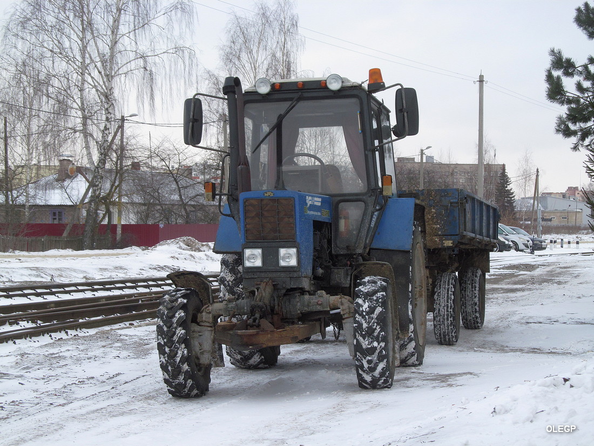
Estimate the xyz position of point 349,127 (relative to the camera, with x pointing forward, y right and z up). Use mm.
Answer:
(6613, 534, 969)

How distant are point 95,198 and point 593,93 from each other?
73.3 feet

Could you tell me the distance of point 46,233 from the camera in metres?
38.4

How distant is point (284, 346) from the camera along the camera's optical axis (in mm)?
8844

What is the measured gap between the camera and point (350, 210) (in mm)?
6465

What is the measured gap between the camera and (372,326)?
18.0 feet

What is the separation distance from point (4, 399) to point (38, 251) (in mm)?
27157

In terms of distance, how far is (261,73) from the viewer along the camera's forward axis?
33562 millimetres

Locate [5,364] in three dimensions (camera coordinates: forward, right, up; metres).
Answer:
(7.40, -3.31, -1.61)

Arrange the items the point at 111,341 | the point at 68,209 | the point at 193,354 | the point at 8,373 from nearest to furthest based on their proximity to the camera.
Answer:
the point at 193,354 → the point at 8,373 → the point at 111,341 → the point at 68,209

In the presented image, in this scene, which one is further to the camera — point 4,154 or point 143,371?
point 4,154

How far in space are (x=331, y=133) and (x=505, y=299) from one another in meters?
10.00

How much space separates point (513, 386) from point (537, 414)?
0.82m

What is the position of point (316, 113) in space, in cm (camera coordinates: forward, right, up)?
(660, 20, 111)

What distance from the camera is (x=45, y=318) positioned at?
410 inches

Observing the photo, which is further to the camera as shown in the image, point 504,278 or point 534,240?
point 534,240

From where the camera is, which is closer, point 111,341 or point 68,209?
point 111,341

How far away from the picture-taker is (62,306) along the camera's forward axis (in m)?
12.0

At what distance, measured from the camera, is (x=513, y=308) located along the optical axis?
13.2m

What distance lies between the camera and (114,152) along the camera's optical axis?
31781mm

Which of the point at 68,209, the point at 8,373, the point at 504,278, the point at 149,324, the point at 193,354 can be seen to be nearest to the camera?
the point at 193,354

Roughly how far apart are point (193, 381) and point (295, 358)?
2494mm

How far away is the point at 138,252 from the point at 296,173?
20889mm
